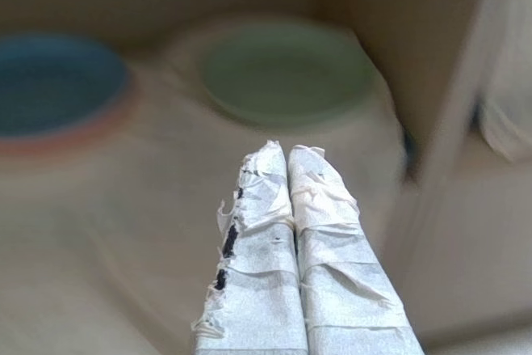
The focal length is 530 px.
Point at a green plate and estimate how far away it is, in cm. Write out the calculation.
Location: (286, 71)
Edges: (201, 80), (374, 72)
Size in pixels = √((374 − 201)² + (80 − 72)²) = 173 px
Real size ≈ 19.1 cm
Depth = focal length × real size / size in pixels = 530 × 19.1 / 173 = 58.5 cm
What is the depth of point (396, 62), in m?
0.594
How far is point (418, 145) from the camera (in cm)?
56.9
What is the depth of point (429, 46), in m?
0.527
